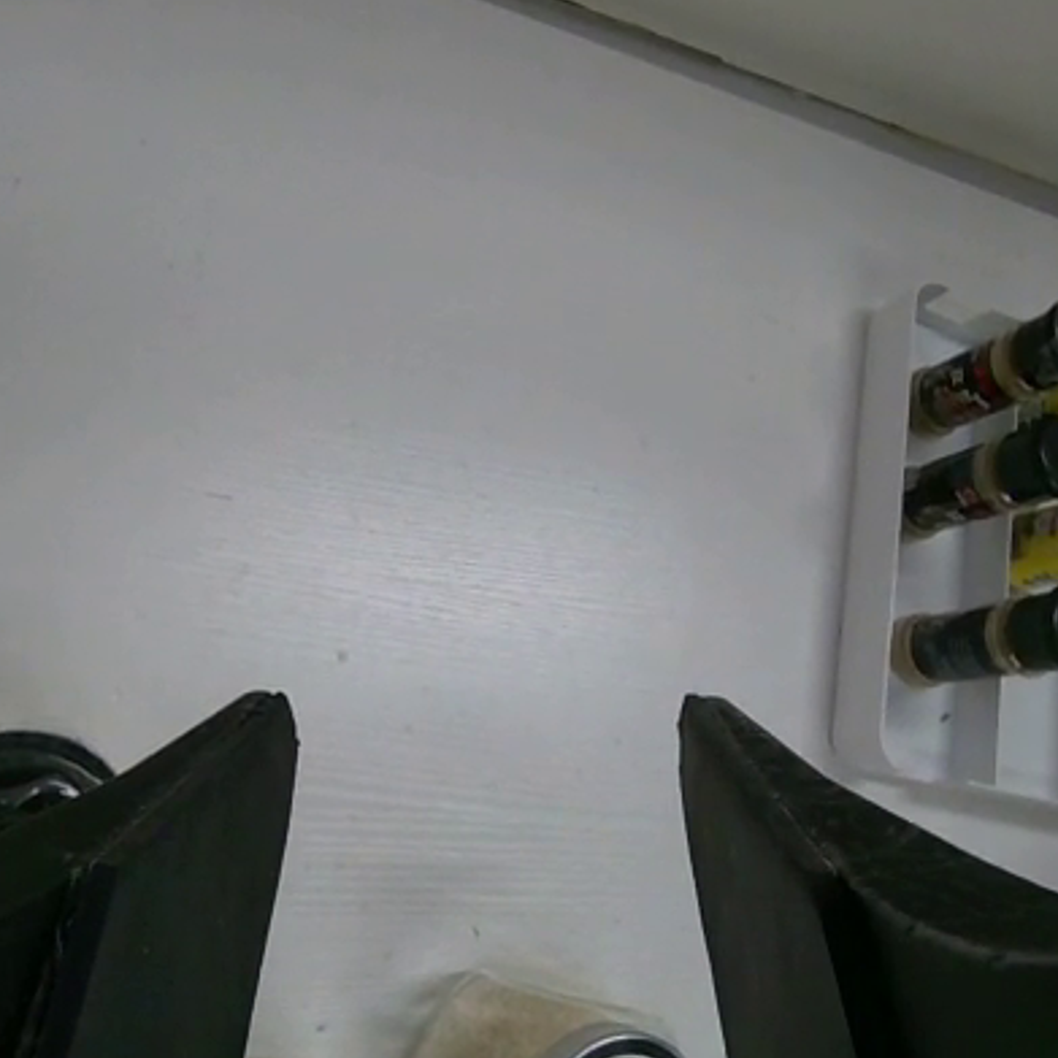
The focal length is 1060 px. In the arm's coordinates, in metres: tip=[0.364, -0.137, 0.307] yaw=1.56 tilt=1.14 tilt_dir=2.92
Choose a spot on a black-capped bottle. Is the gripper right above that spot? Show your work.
Black-capped bottle: pixel (1051, 353)
Going straight down, the gripper lands at: (206, 785)
Offset right in the picture ≈ 0.358 m
Offset up in the picture ≈ 0.197 m
Picture right, in the arm's axes = (cos(yaw), sin(yaw)) = (cos(1.56), sin(1.56)) = (0.011, 1.000)
Picture up, in the arm's axes = (-sin(yaw), cos(yaw)) = (-1.000, 0.011)
Move = offset right × picture right + offset up × picture up = 0.358 × (0.011, 1.000) + 0.197 × (-1.000, 0.011) = (-0.193, 0.360) m
Target = tip + move = (0.364, -0.137) + (-0.193, 0.360) = (0.171, 0.223) m
Length of the move = √((-0.193)² + 0.360²) = 0.408 m
Lined up (within 0.02 m)? 0.408 ≥ 0.02, so no
